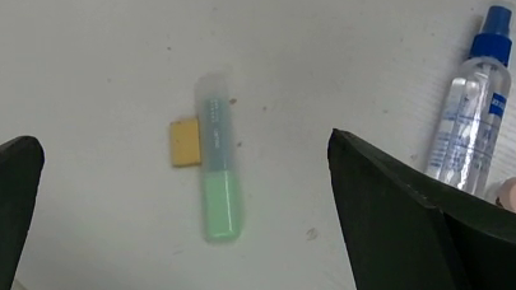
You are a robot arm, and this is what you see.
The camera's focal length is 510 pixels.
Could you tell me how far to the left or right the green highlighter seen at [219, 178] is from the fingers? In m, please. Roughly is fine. Around 0.02 m to the right.
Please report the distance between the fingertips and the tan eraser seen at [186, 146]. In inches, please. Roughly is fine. Distance is 8 in.
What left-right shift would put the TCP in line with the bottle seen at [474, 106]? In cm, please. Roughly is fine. Probably 17 cm to the right.
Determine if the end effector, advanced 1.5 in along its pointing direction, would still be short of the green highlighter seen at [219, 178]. yes
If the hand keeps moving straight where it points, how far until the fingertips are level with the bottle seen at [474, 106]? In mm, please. I'd say 98 mm.
